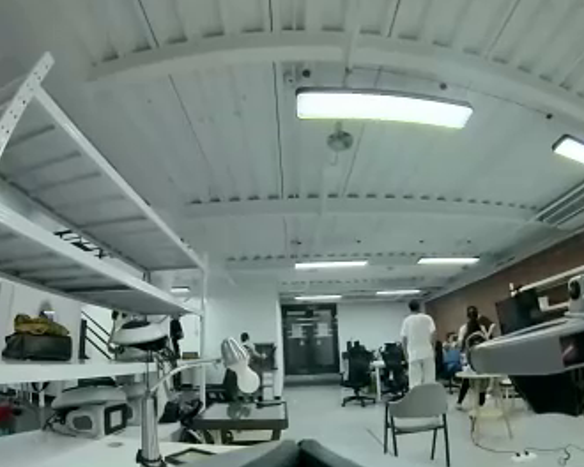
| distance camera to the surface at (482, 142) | 2.31 metres |
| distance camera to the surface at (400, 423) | 1.72 metres |
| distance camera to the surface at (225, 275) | 5.03 metres |
